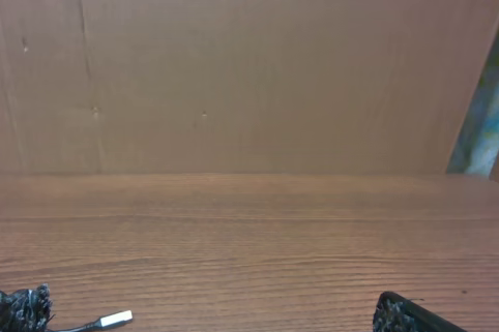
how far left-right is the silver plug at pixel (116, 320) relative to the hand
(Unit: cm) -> 9.1 cm to the left
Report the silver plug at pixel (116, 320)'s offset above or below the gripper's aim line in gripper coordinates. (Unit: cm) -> 17.4 cm down
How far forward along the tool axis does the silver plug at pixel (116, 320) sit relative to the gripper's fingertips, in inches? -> ~6.3 in
